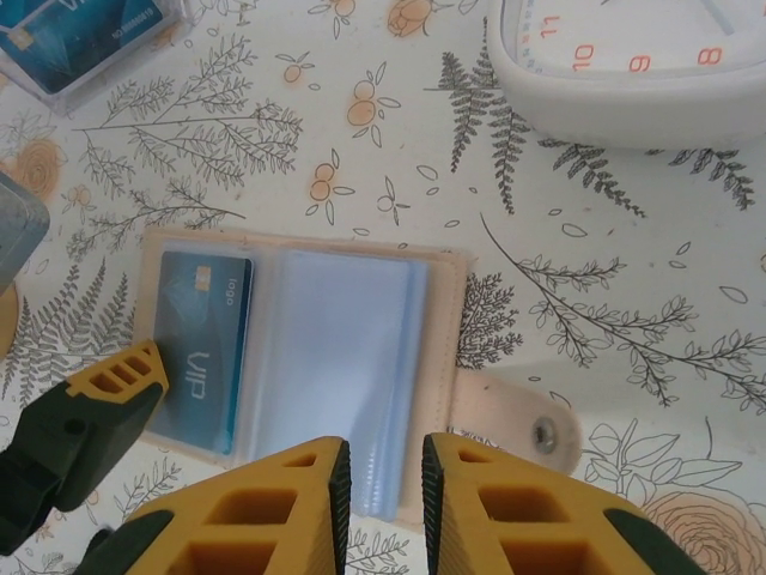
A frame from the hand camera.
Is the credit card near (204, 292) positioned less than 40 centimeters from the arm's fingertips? yes
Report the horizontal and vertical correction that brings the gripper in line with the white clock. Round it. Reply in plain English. 6 centimeters to the right and 7 centimeters up to line up with the white clock.
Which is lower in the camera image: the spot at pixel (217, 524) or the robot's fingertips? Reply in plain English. In the camera image, the spot at pixel (217, 524) appears lower than the robot's fingertips.
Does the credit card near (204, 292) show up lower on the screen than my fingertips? No.
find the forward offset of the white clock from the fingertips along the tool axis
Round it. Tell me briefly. I'd say 8 centimeters.
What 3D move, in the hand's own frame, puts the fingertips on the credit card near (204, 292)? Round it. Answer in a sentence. It's 8 centimeters to the left, 3 centimeters down and 12 centimeters forward.
